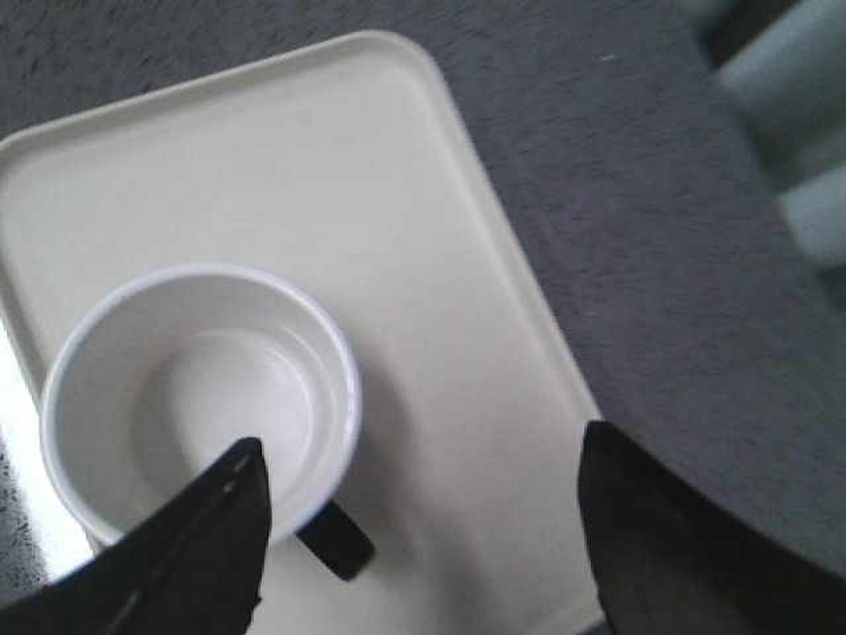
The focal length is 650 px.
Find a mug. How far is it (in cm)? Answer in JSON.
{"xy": [204, 356], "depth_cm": 29.0}
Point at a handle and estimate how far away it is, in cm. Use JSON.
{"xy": [331, 535], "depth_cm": 24.4}
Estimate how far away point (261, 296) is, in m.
0.24
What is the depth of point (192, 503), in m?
0.09
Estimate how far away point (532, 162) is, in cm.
35.3
